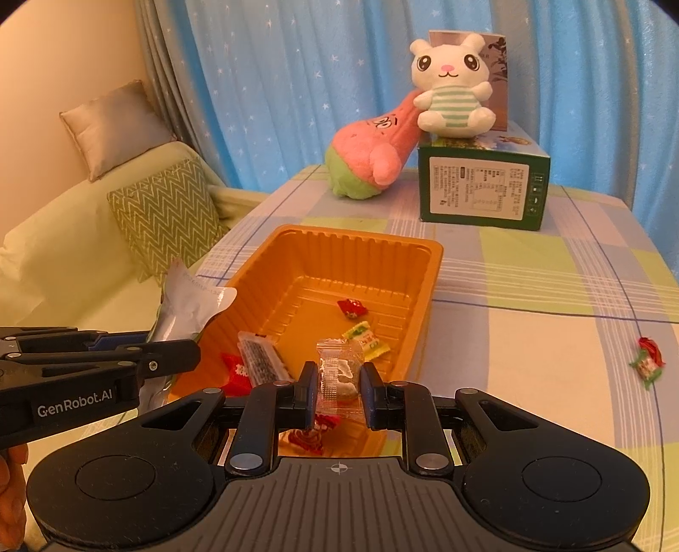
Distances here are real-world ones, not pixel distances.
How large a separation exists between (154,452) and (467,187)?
0.49 meters

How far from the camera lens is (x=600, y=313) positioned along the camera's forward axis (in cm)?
30.1

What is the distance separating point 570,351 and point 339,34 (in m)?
0.87

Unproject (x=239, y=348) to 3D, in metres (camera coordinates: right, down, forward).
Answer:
(-0.103, 0.056, 0.317)

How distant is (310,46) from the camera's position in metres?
0.71

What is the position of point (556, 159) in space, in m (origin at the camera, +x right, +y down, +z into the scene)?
(0.554, -0.342, 0.617)

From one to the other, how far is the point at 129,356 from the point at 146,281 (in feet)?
3.90

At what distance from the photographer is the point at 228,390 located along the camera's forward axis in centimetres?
28.2

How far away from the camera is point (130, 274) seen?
3.679 feet

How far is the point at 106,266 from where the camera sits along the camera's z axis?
101.8 centimetres

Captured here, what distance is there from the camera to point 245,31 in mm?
797

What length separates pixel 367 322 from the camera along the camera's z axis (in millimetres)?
344

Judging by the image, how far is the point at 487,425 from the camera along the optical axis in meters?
0.07

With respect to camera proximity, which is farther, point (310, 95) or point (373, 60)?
point (310, 95)

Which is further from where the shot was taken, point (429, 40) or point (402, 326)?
point (429, 40)

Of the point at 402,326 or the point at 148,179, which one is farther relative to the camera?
the point at 148,179

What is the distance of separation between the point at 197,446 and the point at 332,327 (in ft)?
0.99
